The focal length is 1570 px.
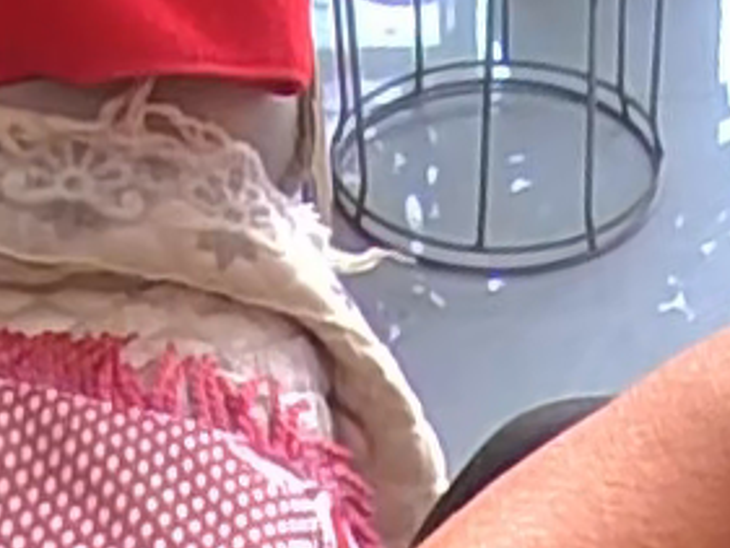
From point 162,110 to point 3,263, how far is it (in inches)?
2.99

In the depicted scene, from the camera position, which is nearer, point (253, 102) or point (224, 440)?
point (224, 440)

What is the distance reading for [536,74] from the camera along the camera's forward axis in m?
1.44

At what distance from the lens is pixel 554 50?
4.711ft

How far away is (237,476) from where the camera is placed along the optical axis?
1.562 feet

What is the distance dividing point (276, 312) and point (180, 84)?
0.281 ft

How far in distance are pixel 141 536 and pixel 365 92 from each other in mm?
1023

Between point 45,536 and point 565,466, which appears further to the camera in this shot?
point 45,536

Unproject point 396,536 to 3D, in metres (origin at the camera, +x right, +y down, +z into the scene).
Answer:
(0.012, 0.100, 0.601)

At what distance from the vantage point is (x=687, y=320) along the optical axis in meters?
2.08

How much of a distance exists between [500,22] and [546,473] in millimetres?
1055

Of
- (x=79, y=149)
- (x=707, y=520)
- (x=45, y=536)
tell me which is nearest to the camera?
(x=707, y=520)

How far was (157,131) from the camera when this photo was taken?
0.54m

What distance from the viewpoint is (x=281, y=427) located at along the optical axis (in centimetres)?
51.5

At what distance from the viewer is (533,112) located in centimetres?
146.3

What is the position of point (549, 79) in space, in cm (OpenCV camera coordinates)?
(17.3, -18.3, 146.2)

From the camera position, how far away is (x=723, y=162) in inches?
80.40

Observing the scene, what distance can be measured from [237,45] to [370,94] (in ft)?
2.96

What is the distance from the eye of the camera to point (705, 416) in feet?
1.11

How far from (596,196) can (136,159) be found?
2.804 ft

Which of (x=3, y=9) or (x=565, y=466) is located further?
(x=3, y=9)

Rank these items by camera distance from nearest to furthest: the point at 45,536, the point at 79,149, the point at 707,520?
1. the point at 707,520
2. the point at 45,536
3. the point at 79,149

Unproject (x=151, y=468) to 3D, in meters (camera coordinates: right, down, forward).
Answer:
(-0.063, 0.058, 0.471)
